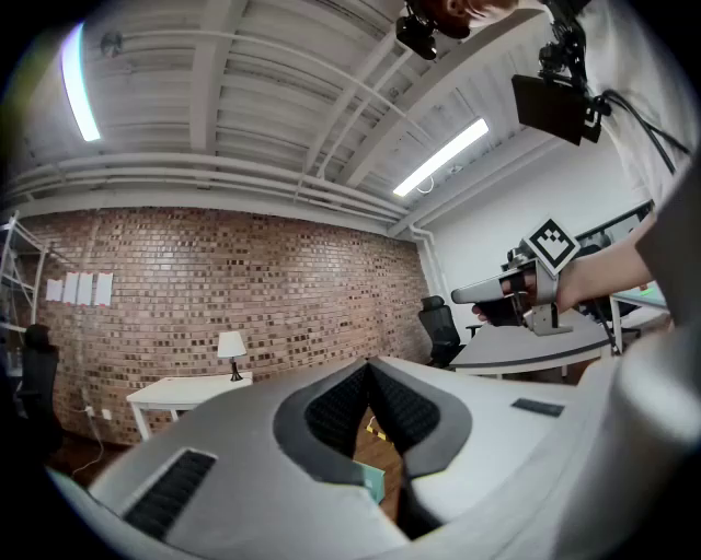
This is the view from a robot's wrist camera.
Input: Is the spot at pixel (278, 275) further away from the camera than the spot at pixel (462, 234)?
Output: no
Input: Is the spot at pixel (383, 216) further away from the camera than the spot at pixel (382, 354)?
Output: yes
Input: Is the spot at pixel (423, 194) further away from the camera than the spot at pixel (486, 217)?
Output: yes
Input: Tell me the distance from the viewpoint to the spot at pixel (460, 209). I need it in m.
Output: 2.32
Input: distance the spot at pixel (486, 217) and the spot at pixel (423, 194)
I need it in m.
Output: 1.09
